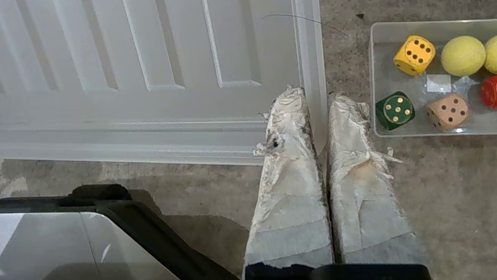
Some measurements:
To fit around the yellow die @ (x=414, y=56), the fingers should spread 0.053 m.
